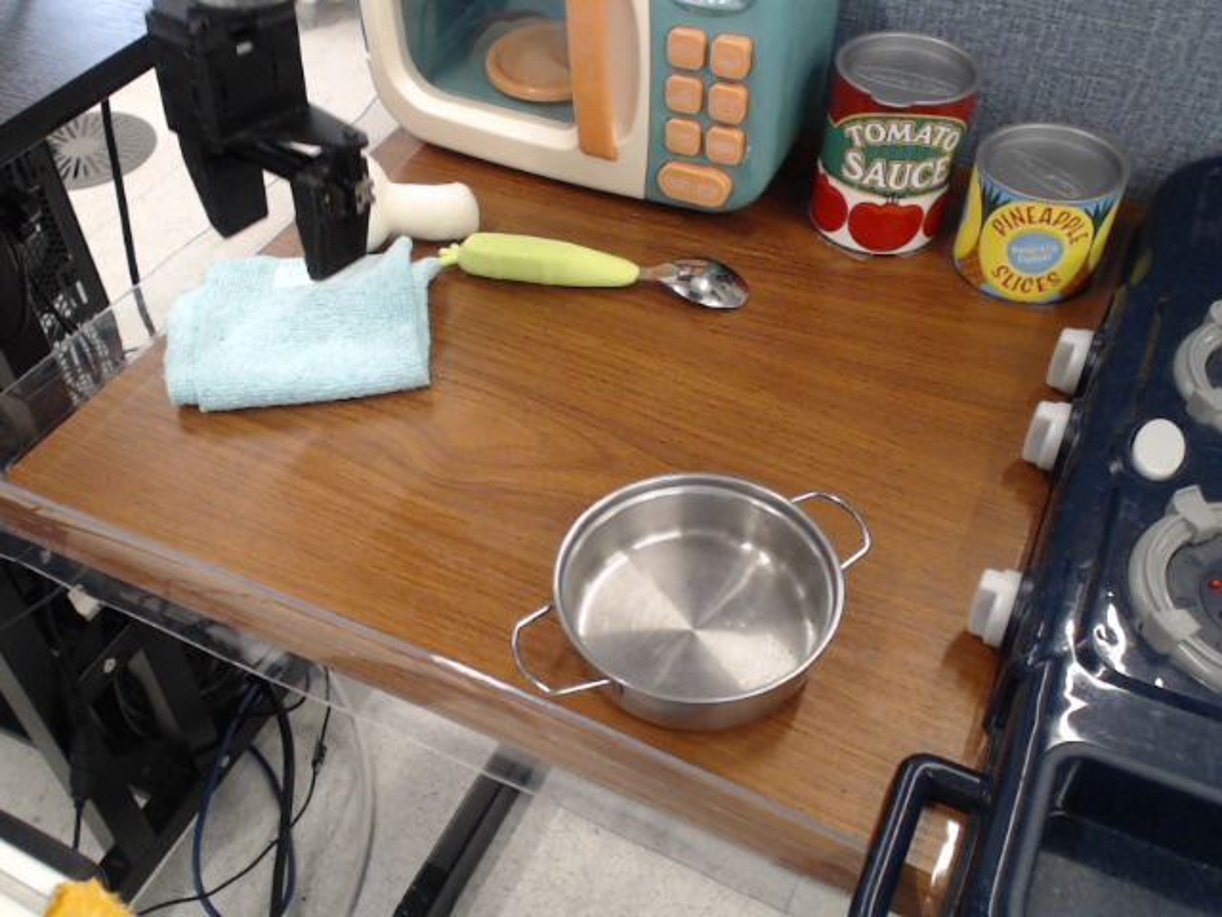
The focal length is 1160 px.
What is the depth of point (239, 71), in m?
0.418
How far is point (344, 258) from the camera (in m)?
0.480
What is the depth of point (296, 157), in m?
0.456
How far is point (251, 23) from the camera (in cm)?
41.3
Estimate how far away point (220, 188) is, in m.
0.486
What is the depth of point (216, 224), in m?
0.493
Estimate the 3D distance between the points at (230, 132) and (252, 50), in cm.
3.0
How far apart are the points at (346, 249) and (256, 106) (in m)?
0.069
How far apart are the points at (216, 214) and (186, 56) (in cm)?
9.4
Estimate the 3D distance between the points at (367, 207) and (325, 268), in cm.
3.0
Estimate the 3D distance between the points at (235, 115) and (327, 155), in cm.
3.6
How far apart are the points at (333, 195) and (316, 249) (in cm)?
2.5
